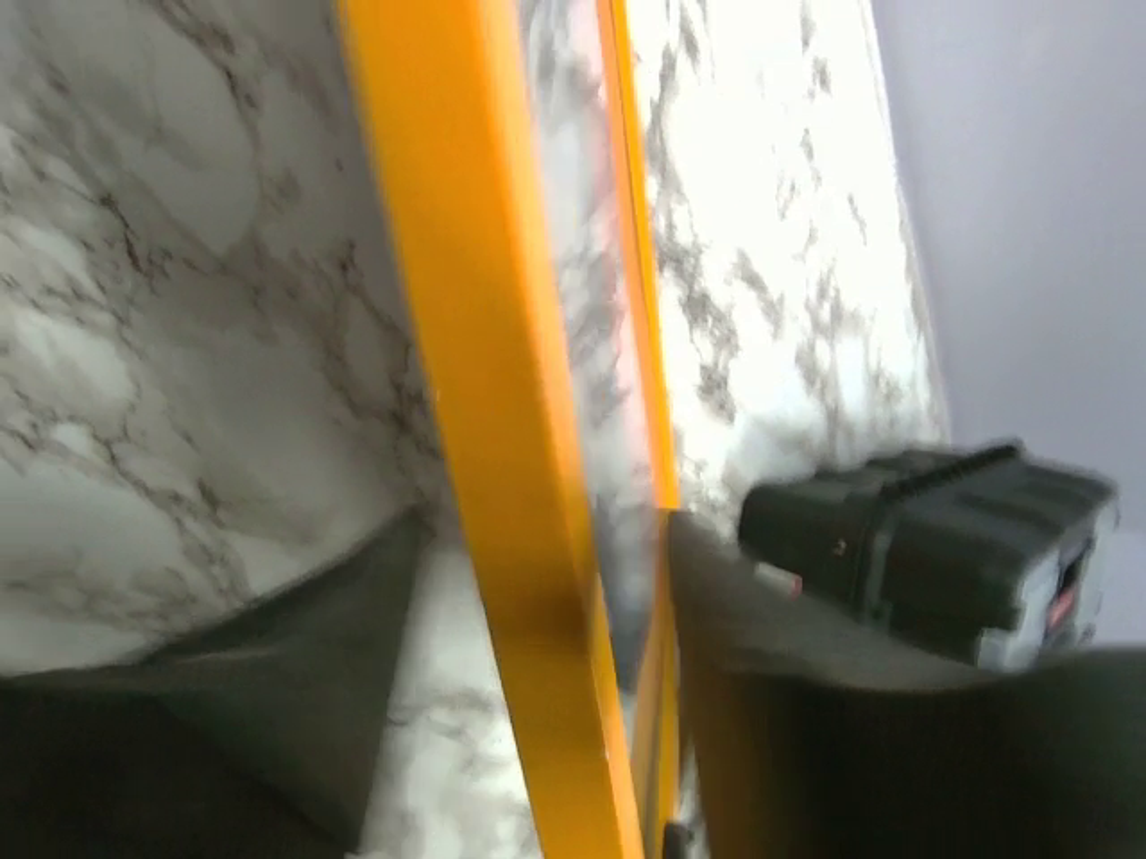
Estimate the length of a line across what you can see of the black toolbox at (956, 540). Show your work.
Actual size ≈ 29.1 cm
Endpoints: (783, 479), (1082, 585)
Apparent size = √((1082 − 783)² + (585 − 479)²) = 317 px
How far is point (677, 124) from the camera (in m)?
0.445
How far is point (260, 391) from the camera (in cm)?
29.3
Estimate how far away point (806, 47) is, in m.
0.532
